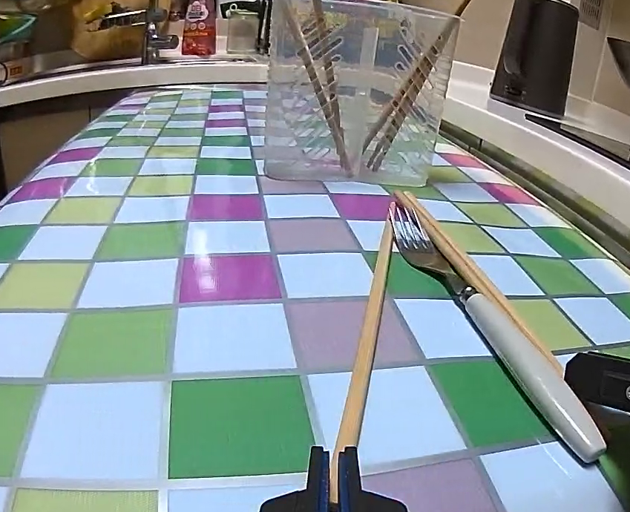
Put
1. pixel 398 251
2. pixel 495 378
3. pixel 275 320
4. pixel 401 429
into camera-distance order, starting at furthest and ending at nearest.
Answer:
pixel 398 251
pixel 275 320
pixel 495 378
pixel 401 429

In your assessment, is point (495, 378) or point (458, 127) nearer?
point (495, 378)

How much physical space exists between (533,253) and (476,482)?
0.684 ft

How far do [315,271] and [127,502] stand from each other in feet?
0.503

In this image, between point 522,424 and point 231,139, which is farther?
point 231,139

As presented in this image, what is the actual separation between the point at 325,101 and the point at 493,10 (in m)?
0.941

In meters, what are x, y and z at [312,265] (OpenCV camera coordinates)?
(-0.002, 0.005, 0.244)

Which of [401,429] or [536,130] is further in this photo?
[536,130]

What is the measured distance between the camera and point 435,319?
0.209 metres

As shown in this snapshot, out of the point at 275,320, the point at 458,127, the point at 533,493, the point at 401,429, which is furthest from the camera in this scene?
the point at 458,127

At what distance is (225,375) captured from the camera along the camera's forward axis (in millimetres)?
164

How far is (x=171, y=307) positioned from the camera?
20.0cm

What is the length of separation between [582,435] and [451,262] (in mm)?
137

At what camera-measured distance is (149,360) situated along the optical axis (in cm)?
16.7

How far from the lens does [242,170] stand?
15.20 inches

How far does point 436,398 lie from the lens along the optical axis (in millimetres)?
162

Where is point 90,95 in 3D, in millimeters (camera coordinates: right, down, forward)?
(-454, -349, 821)

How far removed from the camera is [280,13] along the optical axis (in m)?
0.315

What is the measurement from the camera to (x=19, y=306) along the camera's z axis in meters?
0.188

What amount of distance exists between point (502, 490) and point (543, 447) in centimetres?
3.0

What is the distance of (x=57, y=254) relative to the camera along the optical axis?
235mm

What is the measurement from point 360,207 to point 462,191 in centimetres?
11.8

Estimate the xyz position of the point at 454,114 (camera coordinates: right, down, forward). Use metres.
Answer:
(0.199, -0.214, 0.628)
